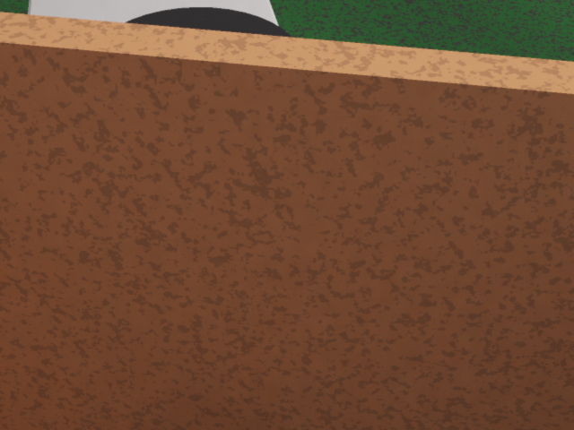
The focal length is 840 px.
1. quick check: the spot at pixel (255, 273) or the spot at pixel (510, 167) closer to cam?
The spot at pixel (510, 167) is closer to the camera.
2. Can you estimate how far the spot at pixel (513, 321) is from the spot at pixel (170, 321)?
Straight line: 3.0 inches.
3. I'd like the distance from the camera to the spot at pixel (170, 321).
Estimated at 7.6 inches.
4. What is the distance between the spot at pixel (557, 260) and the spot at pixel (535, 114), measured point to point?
I'd say 1.4 inches.
